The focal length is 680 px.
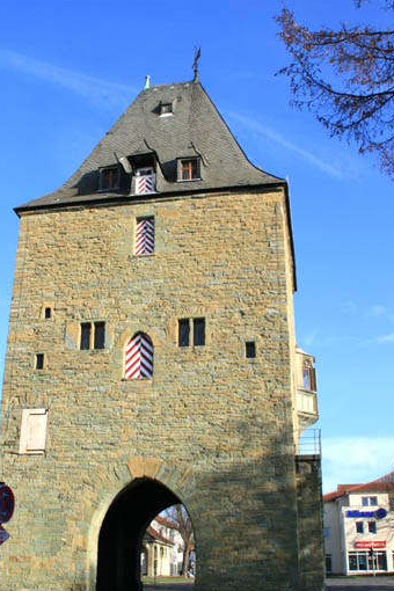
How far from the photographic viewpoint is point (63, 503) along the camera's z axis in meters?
16.2

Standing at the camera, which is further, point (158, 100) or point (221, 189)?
point (158, 100)

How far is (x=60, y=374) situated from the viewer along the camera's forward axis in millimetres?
17410

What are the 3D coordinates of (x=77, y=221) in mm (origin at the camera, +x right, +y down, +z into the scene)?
(-3405, -2089, 19216)

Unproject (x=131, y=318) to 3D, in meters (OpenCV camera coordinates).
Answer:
(-1.71, 0.59, 17.63)

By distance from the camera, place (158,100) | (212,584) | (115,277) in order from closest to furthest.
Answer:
(212,584) < (115,277) < (158,100)

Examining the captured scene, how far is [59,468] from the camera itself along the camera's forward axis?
1649 centimetres

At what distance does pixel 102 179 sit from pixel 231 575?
11.5 metres

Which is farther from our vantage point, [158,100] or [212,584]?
[158,100]

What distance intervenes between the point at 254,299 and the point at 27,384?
248 inches

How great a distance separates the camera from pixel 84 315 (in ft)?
58.9

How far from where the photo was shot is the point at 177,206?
1869 centimetres

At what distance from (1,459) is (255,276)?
314 inches

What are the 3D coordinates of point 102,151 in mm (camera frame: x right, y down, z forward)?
(-2966, -4526, 21329)

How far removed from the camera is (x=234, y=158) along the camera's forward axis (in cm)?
2027

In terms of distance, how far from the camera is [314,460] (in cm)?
1611

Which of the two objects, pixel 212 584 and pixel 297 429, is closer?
pixel 212 584

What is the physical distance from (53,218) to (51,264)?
4.89ft

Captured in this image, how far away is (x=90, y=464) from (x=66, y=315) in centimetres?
405

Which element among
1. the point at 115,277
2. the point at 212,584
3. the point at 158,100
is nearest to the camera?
the point at 212,584

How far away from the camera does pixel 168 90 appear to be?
76.9 feet

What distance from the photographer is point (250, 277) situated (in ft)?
57.4

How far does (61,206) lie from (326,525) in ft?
158
